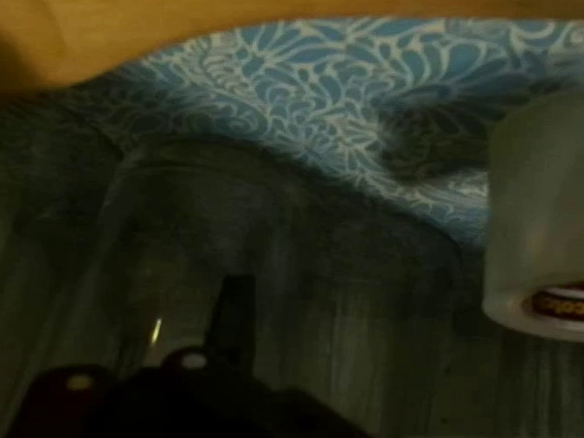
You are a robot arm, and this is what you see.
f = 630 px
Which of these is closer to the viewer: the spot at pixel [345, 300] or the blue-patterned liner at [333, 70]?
blue-patterned liner at [333, 70]
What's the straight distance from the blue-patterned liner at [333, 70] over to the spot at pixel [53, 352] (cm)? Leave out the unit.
11.8
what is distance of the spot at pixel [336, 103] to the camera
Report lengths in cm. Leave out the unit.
17.4
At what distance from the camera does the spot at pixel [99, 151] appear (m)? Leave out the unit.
0.219
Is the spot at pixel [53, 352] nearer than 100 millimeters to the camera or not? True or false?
false
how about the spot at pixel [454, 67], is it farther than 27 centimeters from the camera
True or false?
false
